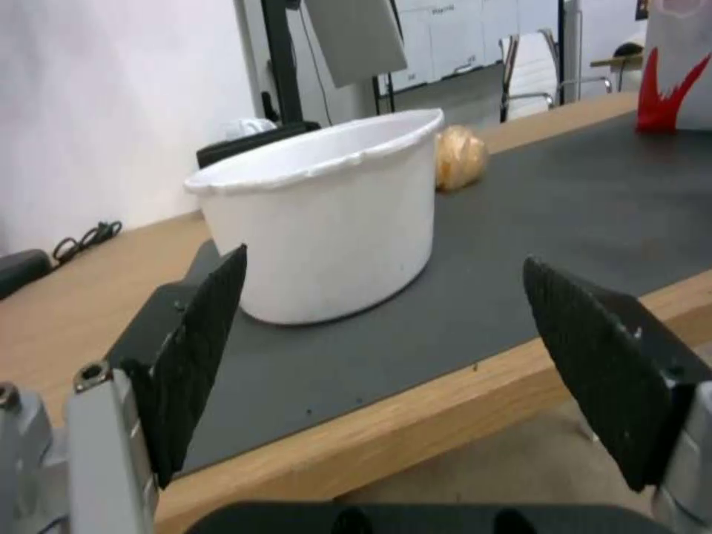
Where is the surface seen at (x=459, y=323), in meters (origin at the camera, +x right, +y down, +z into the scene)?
(0.071, 0.029, 0.247)

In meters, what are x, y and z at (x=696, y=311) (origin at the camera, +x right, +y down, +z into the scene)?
(0.207, 0.020, 0.217)

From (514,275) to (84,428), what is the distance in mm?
277

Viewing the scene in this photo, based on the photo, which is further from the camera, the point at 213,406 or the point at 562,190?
the point at 562,190

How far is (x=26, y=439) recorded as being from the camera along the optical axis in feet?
0.237

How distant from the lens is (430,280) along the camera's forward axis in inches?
11.84

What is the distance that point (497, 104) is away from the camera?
3.246 m

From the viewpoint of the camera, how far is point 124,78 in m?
0.692

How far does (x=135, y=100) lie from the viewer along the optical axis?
2.308 ft

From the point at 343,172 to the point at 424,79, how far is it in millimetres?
2853

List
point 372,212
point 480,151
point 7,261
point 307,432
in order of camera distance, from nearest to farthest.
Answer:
point 307,432 < point 372,212 < point 480,151 < point 7,261

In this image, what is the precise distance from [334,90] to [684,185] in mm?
2796

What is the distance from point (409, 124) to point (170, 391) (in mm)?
323

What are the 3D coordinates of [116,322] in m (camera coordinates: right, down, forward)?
(-0.251, 0.043, 0.375)

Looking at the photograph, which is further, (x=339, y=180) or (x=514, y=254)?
(x=514, y=254)

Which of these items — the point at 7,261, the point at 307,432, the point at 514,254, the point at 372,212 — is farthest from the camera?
the point at 7,261

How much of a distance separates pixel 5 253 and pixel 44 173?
0.150m

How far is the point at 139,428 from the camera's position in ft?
0.249

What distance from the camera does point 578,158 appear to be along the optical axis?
488 mm

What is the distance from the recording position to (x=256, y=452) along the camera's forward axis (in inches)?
7.82

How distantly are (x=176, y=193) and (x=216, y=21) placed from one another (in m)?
0.272

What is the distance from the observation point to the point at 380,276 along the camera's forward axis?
0.890 feet

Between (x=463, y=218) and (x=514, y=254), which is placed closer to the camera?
(x=514, y=254)
